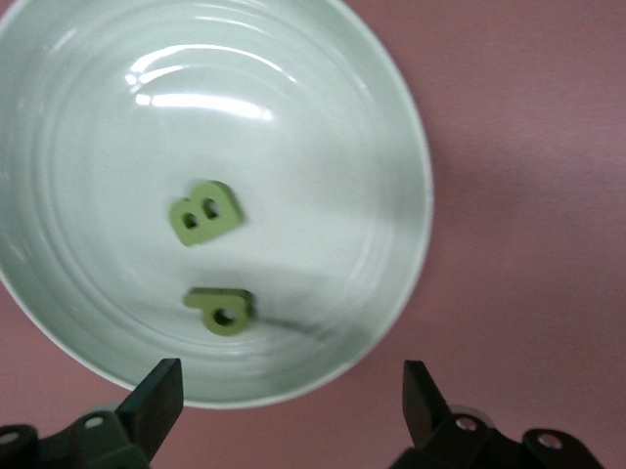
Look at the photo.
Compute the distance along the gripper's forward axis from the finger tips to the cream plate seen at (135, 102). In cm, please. The cream plate seen at (135, 102): 1.7cm.
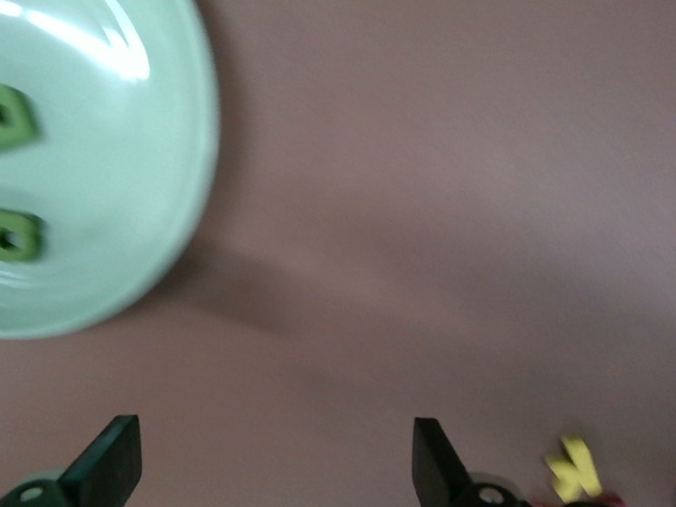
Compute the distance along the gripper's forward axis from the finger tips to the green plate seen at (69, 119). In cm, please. The green plate seen at (69, 119): 5.1cm.
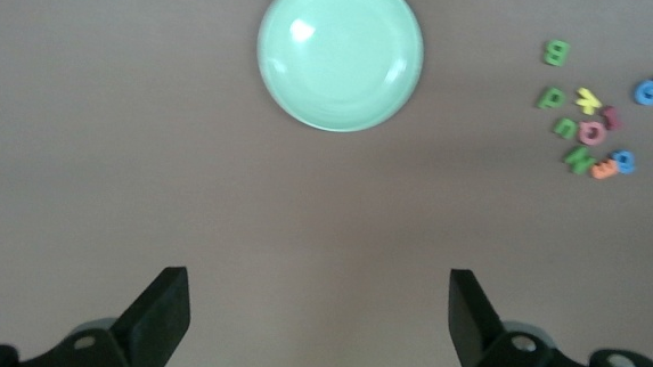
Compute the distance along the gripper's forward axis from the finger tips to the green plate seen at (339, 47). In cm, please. The green plate seen at (339, 47): 42.0cm.
